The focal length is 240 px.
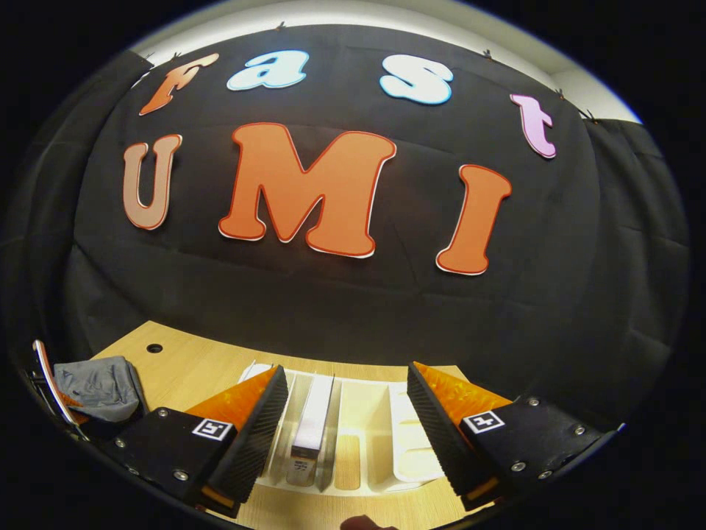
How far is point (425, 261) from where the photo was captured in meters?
0.535

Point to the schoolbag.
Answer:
(101, 386)

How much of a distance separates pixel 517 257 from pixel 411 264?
314mm

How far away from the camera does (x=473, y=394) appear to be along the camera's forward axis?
9.2cm

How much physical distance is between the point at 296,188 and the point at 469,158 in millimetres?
404

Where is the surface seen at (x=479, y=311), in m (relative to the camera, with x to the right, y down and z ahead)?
(0.358, 0.146, 0.589)

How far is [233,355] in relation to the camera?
59.3 cm

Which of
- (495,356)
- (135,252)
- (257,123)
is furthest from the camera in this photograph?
(495,356)

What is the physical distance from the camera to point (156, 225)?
1.587 feet

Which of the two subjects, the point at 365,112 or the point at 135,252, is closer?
the point at 365,112

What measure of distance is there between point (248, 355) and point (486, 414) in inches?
27.39

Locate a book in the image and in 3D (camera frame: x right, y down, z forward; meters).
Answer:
[312, 419], at (-0.040, 0.188, 0.200)

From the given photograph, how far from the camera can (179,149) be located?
16.26 inches

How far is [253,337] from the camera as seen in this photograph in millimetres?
627

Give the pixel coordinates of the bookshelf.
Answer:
(380, 442)

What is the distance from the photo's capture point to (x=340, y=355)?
644 mm

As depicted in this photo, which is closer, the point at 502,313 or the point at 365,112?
the point at 365,112

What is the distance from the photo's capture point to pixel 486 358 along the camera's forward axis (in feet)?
2.157

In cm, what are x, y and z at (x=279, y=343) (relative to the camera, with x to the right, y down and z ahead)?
(-21.4, 26.0, 63.4)

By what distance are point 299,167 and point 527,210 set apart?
58.2 centimetres
